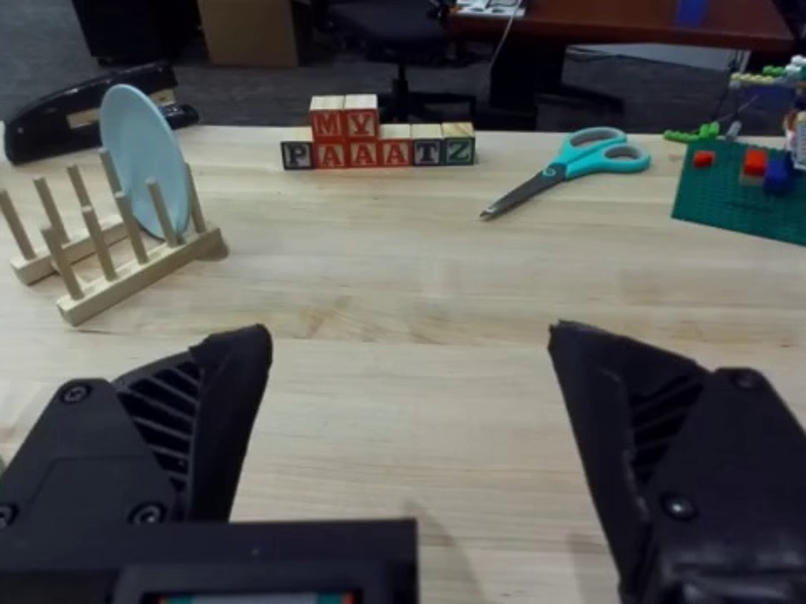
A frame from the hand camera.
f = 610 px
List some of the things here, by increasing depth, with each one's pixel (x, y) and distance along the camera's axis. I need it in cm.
light blue plate: [141, 145]; 44.5 cm
wooden letter block: [326, 111]; 54.1 cm
wooden letter block: [361, 118]; 54.6 cm
colorful lego model: [343, 131]; 55.4 cm
wooden letter block: [395, 140]; 56.2 cm
wooden letter block: [459, 136]; 56.3 cm
wooden letter block: [427, 140]; 56.4 cm
wooden letter block: [296, 150]; 56.5 cm
wooden letter block: [328, 155]; 56.8 cm
wooden letter block: [361, 153]; 57.0 cm
teal scissors: [590, 150]; 57.5 cm
black stapler: [64, 121]; 59.7 cm
cardboard box: [237, 32]; 297.3 cm

